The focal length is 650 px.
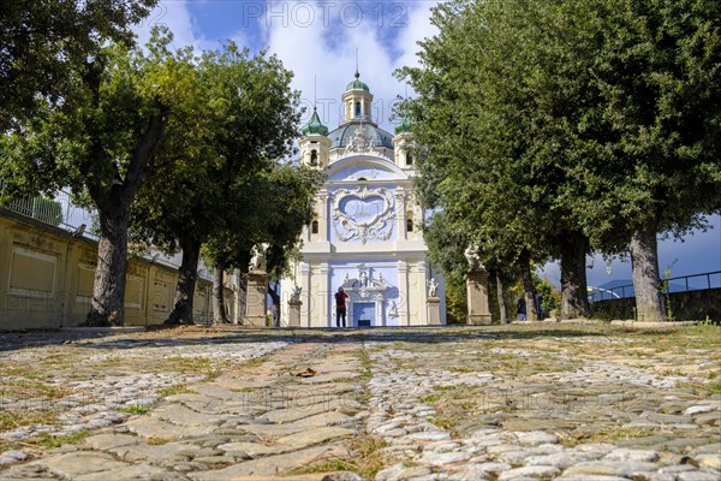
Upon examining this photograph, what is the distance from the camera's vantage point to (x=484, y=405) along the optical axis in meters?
3.81

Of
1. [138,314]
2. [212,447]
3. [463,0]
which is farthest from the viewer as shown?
[138,314]

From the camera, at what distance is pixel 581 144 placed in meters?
14.5

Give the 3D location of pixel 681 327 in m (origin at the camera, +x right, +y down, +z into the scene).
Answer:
(6.34, 1.72, 12.72)

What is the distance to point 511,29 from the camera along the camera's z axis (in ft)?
51.8

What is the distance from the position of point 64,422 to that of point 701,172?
13410 millimetres

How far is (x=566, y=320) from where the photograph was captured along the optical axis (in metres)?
18.8

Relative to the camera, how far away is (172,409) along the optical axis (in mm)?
4133

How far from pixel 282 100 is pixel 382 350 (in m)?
16.0

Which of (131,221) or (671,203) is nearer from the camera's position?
(671,203)

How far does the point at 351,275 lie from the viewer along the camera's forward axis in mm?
55562

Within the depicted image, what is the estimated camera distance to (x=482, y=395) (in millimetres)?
4270

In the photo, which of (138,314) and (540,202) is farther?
(138,314)

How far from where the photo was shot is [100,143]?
650 inches

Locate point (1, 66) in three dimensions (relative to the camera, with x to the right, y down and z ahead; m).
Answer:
(-6.31, -3.05, 11.34)

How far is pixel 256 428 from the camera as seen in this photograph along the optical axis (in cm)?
346

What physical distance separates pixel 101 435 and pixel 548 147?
1329 centimetres

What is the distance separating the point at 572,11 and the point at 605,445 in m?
14.1

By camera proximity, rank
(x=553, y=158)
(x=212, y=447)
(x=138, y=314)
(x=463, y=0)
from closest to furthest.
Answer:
(x=212, y=447), (x=553, y=158), (x=463, y=0), (x=138, y=314)

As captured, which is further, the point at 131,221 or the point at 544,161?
the point at 131,221

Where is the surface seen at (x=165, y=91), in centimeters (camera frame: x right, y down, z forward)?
(-501, -381, 1655)

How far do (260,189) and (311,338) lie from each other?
9345 millimetres

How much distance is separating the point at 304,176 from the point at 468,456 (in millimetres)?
29588
